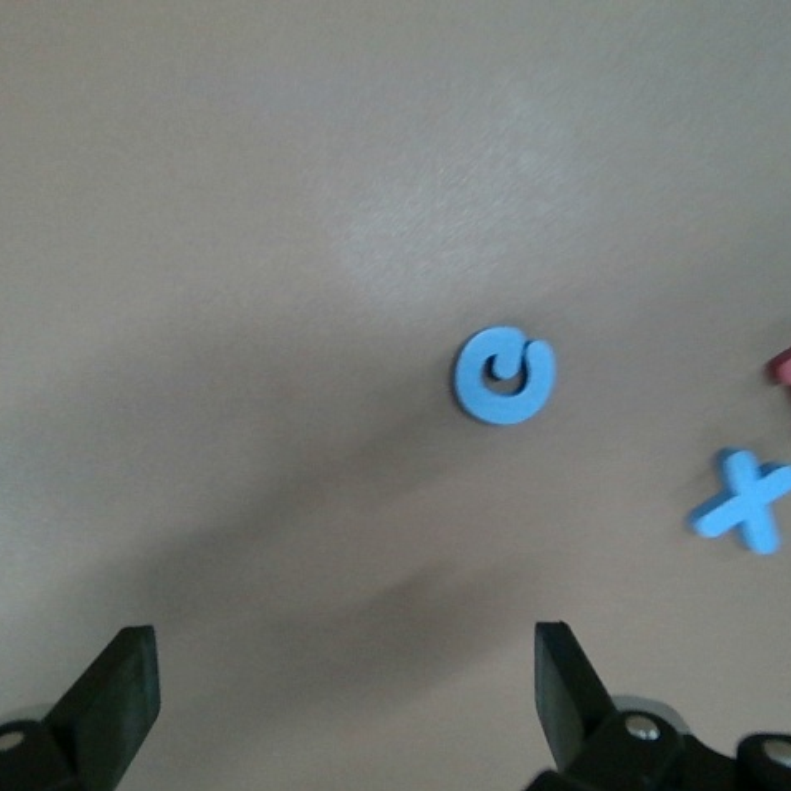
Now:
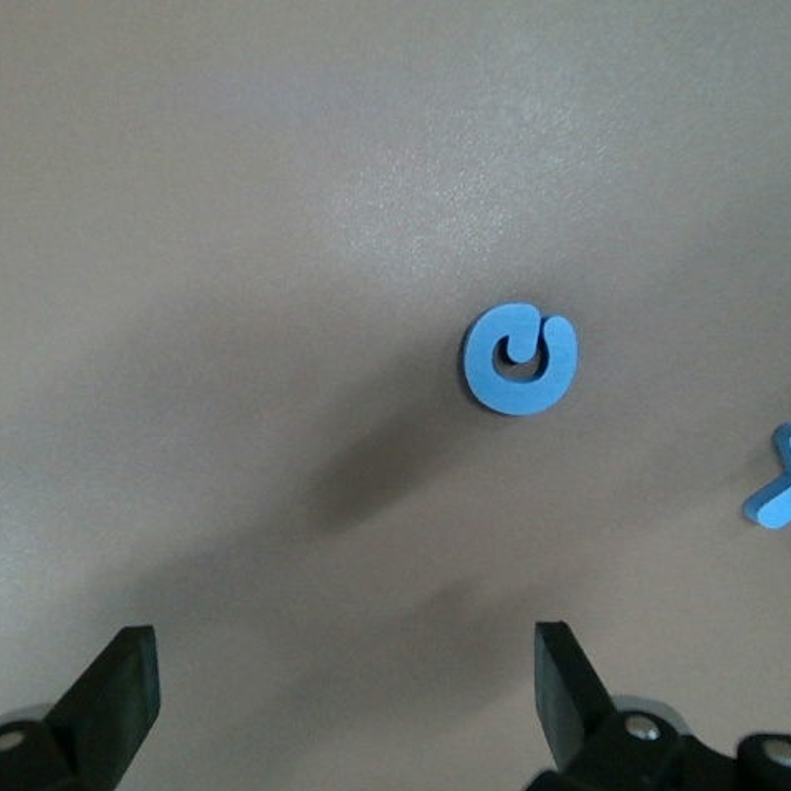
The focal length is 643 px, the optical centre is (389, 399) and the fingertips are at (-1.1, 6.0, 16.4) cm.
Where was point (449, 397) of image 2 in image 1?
[440, 405]
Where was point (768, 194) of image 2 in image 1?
[722, 251]
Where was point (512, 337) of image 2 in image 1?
[499, 356]
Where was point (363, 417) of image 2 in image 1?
[362, 418]
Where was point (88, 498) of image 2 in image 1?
[88, 495]
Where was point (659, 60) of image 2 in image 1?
[638, 130]
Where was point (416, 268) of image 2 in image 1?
[419, 291]
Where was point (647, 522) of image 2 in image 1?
[604, 526]
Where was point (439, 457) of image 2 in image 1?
[427, 458]
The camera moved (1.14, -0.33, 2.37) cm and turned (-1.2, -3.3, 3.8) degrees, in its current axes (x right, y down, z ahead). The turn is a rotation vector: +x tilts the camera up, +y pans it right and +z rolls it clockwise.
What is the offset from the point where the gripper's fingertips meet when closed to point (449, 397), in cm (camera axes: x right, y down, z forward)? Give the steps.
Same point in image 1: (440, 405)
Lens distortion: small
With the camera's turn undone = (440, 405) rotated by (1.2, 3.3, -3.8) degrees = (477, 387)
Parallax in x = 477 − 449 = 28 px
Pixels from centre = 477 − 389 = 88 px
Depth = (focal length × move right − pixels from centre × move ahead) / parallax = (643 × 1.14 − 88 × 2.37) / 28 = (733.02 − 208.56) / 28 = 524.46 / 28 = 18.7 cm
Right of the camera = (x − centre x) × depth / focal length = (449 − 389) × 18.7 / 643 = 1.7 cm
Down from the camera = (y − centre y) × depth / focal length = (397 − 399) × 18.7 / 643 = -0.1 cm
From the fingertips = (right, down, depth) − fingertips = (1.7, -0.1, 18.7) − (-1.1, 6.0, 16.4) = (2.8, -6.1, 2.3) cm
Would closing now pinch that exact spot? no
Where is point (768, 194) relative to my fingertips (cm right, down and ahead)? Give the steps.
Same point in image 1: (722, 251)
Lens distortion: small
With the camera's turn undone = (722, 251) rotated by (1.2, 3.3, -3.8) degrees = (761, 208)
Parallax in y = 208 − 194 = 14 px
Pixels from centre = 208 − 399 = -191 px
Depth = (focal length × move down − pixels from centre × move ahead) / parallax = (643 × (-0.33) − (-191) × 2.37) / 14 = (-212.19 − (-452.67)) / 14 = 240.48 / 14 = 17.2 cm
Right of the camera ≈ 10.3 cm
Down from the camera ≈ -5.6 cm
From the fingertips = (right, down, depth) − fingertips = (10.3, -5.6, 17.2) − (-1.1, 6.0, 16.4) = (11.4, -11.6, 0.8) cm
Would closing now pinch that exact spot? no
